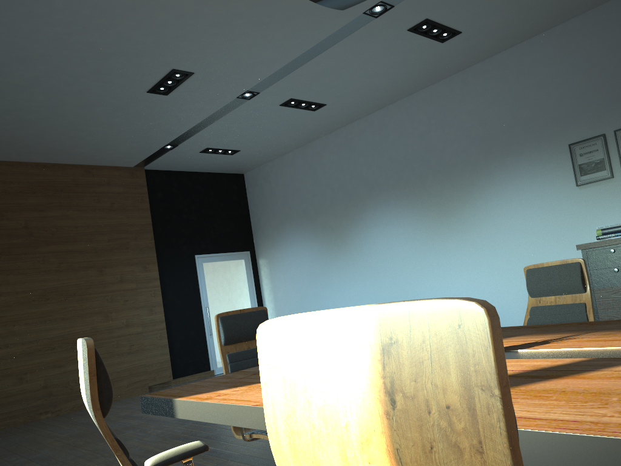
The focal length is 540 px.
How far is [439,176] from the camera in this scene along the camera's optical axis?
7.32 meters

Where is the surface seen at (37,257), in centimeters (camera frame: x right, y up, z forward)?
(-397, 0, 781)

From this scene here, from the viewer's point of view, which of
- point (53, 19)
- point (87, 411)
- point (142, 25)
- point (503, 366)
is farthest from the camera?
point (87, 411)

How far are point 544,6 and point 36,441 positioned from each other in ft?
23.6

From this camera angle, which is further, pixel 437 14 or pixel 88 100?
pixel 88 100

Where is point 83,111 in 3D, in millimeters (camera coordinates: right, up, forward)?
(-2704, 1743, 6396)

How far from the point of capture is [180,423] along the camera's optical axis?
578cm

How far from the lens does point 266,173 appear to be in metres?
10.1

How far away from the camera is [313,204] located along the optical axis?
9228mm

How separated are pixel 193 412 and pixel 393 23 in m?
4.60

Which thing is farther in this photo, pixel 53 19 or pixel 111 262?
pixel 111 262

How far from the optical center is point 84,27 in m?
4.62

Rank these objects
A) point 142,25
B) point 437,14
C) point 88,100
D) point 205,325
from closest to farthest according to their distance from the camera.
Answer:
point 142,25, point 437,14, point 88,100, point 205,325

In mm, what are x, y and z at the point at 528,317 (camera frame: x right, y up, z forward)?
(1373, -373, 3383)

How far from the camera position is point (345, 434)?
0.68 meters

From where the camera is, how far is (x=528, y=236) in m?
6.47

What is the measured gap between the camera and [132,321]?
28.2ft

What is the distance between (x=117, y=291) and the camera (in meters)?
8.51

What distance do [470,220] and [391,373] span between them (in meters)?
6.73

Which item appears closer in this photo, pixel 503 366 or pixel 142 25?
pixel 503 366

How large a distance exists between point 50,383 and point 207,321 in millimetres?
2780

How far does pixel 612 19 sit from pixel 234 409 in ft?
19.4

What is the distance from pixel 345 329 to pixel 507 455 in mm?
239
